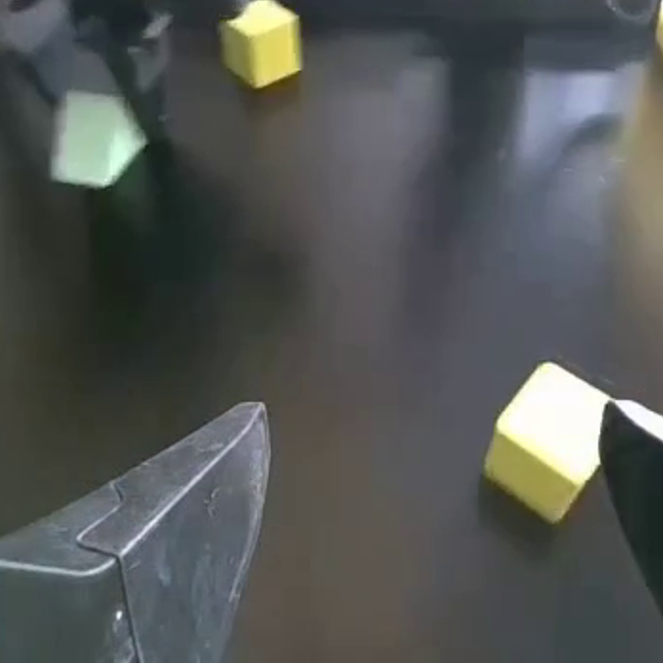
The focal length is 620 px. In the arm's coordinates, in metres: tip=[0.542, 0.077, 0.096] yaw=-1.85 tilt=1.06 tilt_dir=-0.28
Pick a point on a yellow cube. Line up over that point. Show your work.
Yellow cube: at (543, 441)
Going straight down, the gripper lands at: (417, 590)
Gap right in the image ≈ 0.036 m
Gap up in the image ≈ 0.032 m
Image right, in the arm's axes = (cos(yaw), sin(yaw)) = (cos(-1.85), sin(-1.85)) = (-0.276, -0.961)
Image up, in the arm's axes = (-sin(yaw), cos(yaw)) = (0.961, -0.276)
Move = gap right * image right + gap up * image up = 0.036 * (-0.276, -0.961) + 0.032 * (0.961, -0.276) = (0.021, -0.043) m
Target = tip + move = (0.542, 0.077) + (0.021, -0.043) = (0.563, 0.034) m
Length of the move = sqrt(0.021^2 + (-0.043)^2) = 0.048 m
Lined up already (within 0.02 m)? 0.048 >= 0.02, so no
